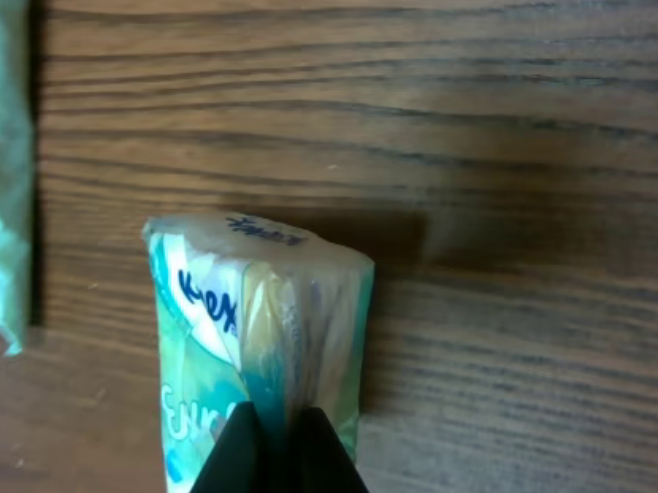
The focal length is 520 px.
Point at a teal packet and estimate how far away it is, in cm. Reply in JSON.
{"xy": [263, 287], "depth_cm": 8.1}
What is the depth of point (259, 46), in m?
0.130
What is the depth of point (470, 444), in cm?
13.1
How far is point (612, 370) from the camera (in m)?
0.116
